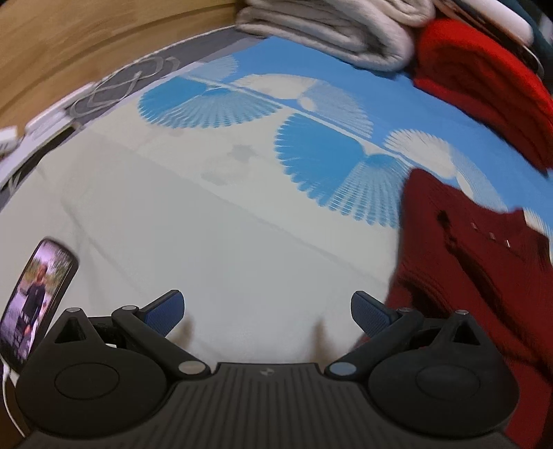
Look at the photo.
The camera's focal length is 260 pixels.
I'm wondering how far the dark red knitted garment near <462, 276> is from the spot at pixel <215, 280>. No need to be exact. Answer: Approximately 25 cm
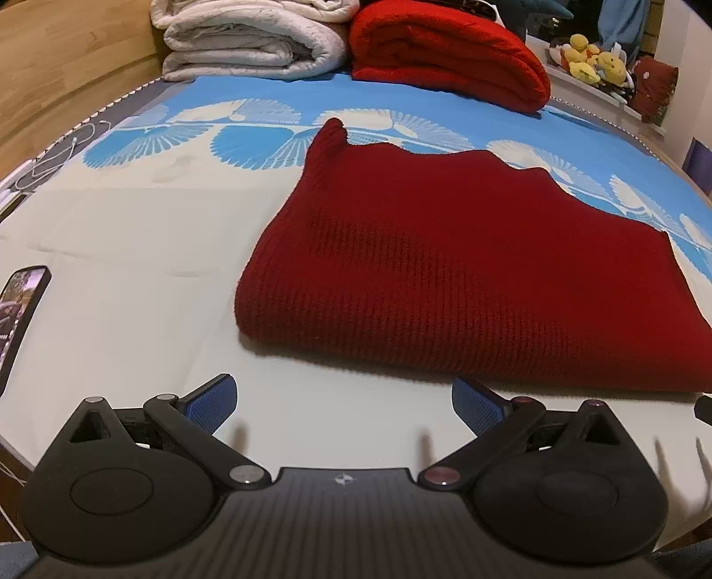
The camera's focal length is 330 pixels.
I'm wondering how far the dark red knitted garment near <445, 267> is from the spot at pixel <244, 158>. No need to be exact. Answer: Approximately 32 cm
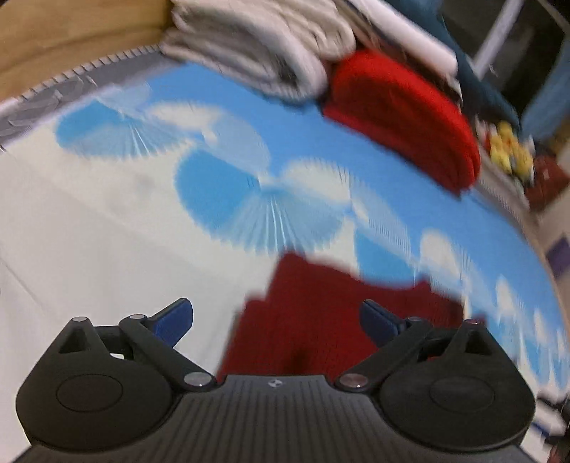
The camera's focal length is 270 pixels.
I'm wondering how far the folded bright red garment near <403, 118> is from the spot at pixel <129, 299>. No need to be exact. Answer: Approximately 75 cm
